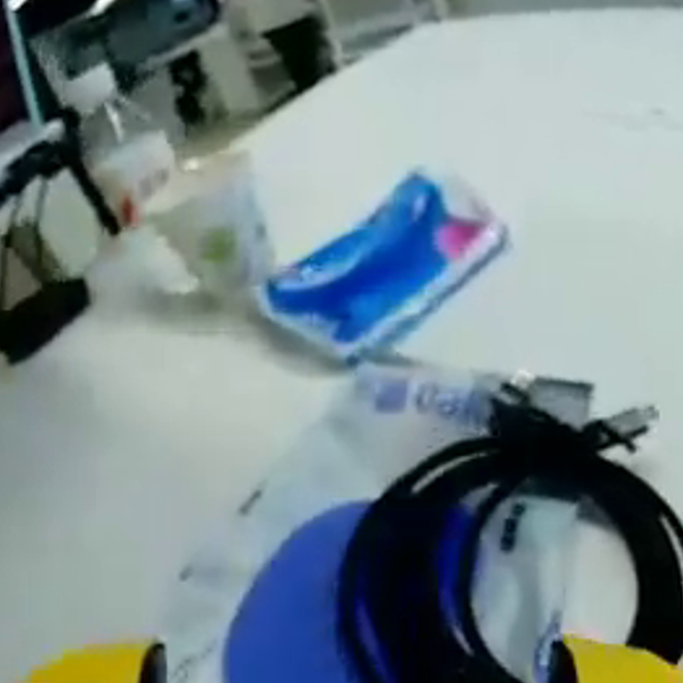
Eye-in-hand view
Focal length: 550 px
Side to side, the width of the paper cup seen at (204, 212) is about 59 mm.
The z-distance from the camera to the paper cup seen at (204, 212) is 303 mm.
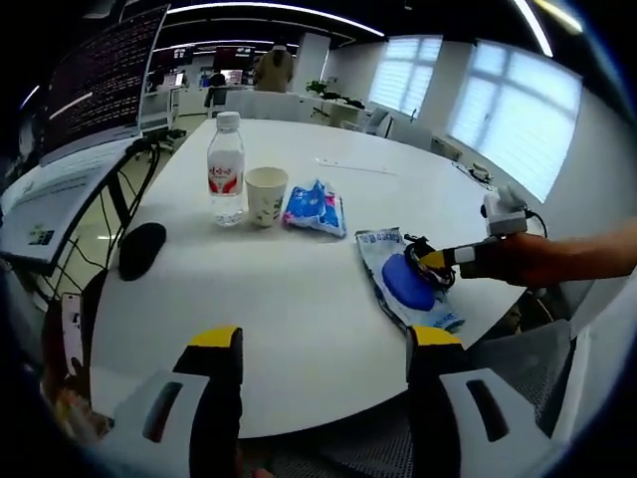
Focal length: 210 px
The z-distance from the camera to the paper cup seen at (262, 208) is 306 mm.
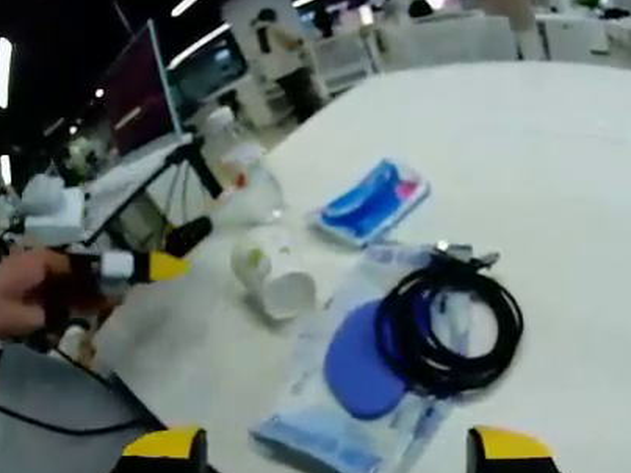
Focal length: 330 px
The z-distance from the camera to the blue tissue pack seen at (381, 199) is 384 mm.
